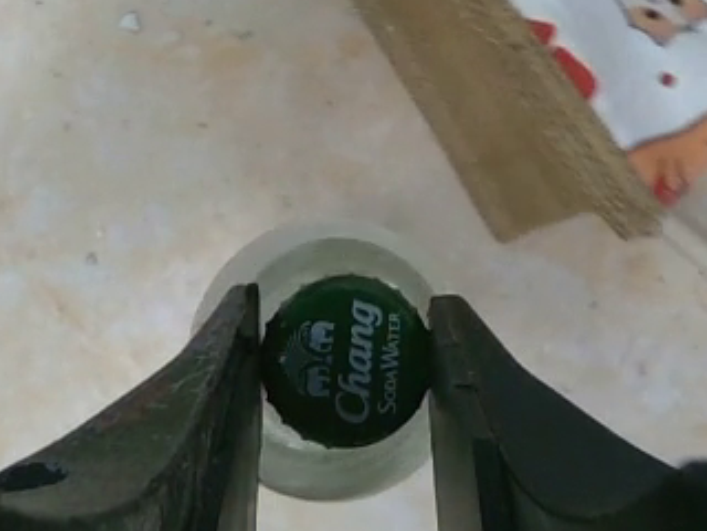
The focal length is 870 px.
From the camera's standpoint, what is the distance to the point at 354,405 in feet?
0.45

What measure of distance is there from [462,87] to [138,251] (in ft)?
0.46

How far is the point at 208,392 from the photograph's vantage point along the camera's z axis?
9.8cm

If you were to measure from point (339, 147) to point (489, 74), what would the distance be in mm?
109

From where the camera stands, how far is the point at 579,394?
32.8 cm

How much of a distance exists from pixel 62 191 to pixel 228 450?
0.27 metres

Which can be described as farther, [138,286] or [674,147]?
[138,286]

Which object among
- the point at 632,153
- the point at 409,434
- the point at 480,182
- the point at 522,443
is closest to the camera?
the point at 522,443

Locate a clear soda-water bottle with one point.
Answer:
(347, 355)

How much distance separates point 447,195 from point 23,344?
6.58 inches

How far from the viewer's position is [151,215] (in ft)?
1.07

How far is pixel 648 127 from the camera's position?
0.21 meters

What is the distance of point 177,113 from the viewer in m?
0.32

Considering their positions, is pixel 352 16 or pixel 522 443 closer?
pixel 522 443

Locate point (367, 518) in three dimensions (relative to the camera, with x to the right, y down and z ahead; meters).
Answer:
(0.006, 0.093, 0.330)

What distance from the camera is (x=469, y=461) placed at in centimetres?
8.3

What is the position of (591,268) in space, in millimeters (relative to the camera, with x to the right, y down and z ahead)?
(90, 1, 327)

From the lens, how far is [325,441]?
13.7cm
